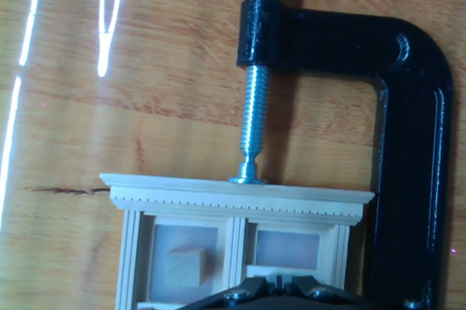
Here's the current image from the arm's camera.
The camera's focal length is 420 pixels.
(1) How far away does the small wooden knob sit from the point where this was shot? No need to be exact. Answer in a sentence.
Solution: It's about 250 millimeters away.
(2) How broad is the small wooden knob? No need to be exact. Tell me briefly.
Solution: About 21 millimeters across.
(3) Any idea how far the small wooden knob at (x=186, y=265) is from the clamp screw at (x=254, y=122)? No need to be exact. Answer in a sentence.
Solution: It comes to 94 millimeters.
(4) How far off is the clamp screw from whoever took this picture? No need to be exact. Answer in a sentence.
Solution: It's 250 millimeters away.
